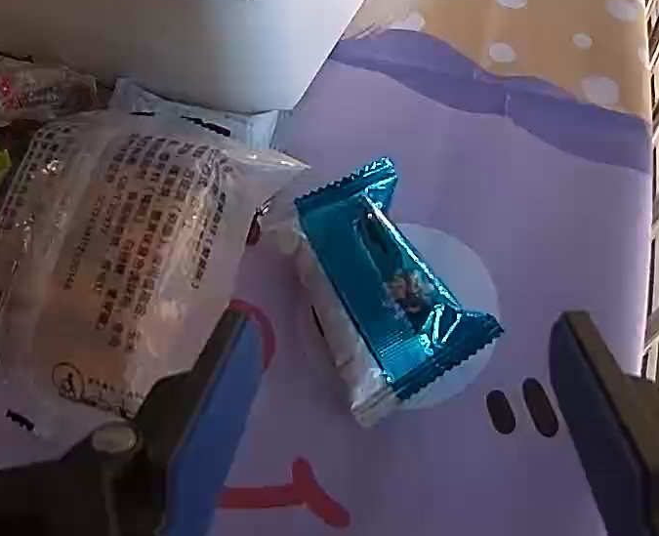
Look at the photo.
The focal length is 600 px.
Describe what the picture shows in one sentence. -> Two gripper jaws are held open over a purple patterned surface, with a small shiny blue and white packet between them and a larger clear packet with printed writing to the left.
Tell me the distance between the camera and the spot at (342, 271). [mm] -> 186 millimeters
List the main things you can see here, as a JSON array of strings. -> ["shiny blue and white wrapped packet", "clear plastic packet with dark printed text", "white object at the top edge", "two gripper jaws", "purple patterned surface"]
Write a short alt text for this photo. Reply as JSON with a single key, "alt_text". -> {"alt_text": "A shiny blue wrapped snack on a purple cartoon-patterned surface, between the two jaws of a gripper"}
